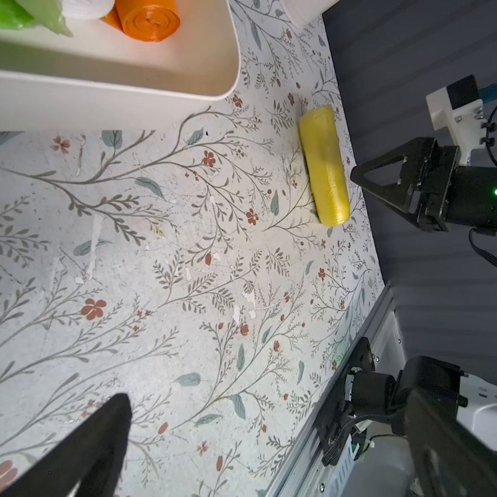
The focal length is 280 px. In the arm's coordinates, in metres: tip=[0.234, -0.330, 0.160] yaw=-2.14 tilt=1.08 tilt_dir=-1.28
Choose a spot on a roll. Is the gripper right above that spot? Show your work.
Roll: pixel (317, 123)
Spot straight below the gripper: (99, 369)
Offset right in the picture: about 0.222 m
Offset up in the picture: about 0.281 m
Picture right, in the arm's axes = (cos(yaw), sin(yaw)) = (cos(-2.14), sin(-2.14)) = (-0.539, -0.842)
Picture up, in the arm's axes = (-sin(yaw), cos(yaw)) = (0.842, -0.539)
Move = offset right * picture right + offset up * picture up = 0.222 * (-0.539, -0.842) + 0.281 * (0.842, -0.539) = (0.117, -0.338) m
Goal = tip + move = (0.234, -0.330) + (0.117, -0.338) = (0.351, -0.668) m
Distance to move = sqrt(0.117^2 + (-0.338)^2) = 0.358 m
Lined up (within 0.02 m)? 0.358 >= 0.02, so no
